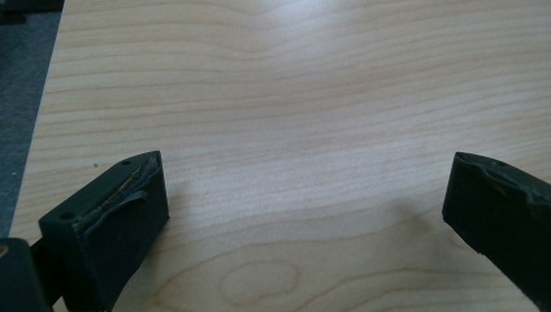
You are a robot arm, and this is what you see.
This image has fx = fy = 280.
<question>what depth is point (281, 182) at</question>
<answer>4.1 inches, roughly.</answer>
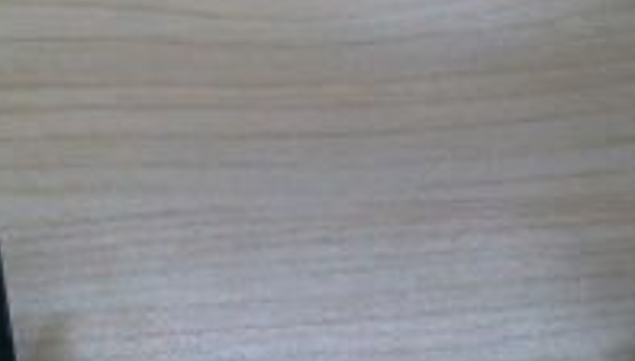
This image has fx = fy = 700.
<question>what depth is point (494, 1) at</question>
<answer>5.1 inches, roughly.</answer>
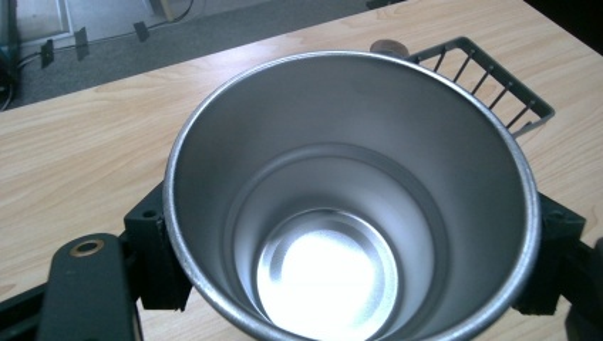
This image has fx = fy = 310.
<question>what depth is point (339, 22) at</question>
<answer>16.2 inches, roughly.</answer>
